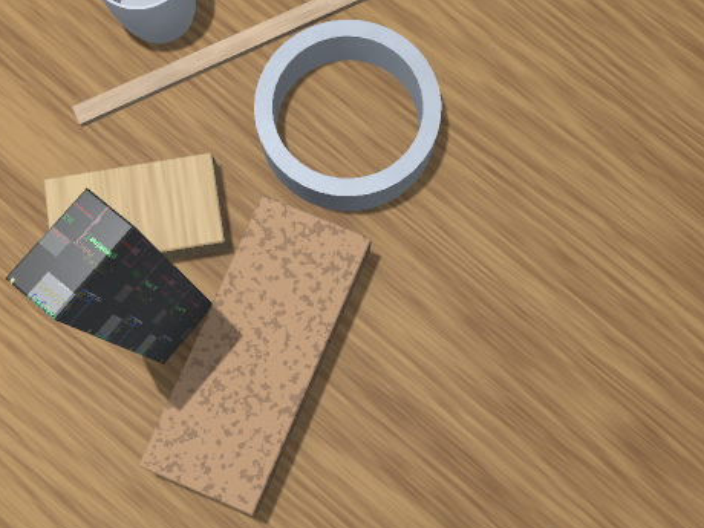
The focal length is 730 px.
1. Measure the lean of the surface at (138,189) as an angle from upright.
90 degrees.
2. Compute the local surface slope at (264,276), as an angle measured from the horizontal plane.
0 degrees.
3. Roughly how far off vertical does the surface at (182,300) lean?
0 degrees.
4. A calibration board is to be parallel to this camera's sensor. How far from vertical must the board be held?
76 degrees.
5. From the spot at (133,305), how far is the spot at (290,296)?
8.8 cm.
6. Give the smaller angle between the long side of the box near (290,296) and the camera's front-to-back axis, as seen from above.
23 degrees.
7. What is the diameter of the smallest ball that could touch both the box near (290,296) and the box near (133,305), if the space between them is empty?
0.4 cm.
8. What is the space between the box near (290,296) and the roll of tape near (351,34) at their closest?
1.2 cm.
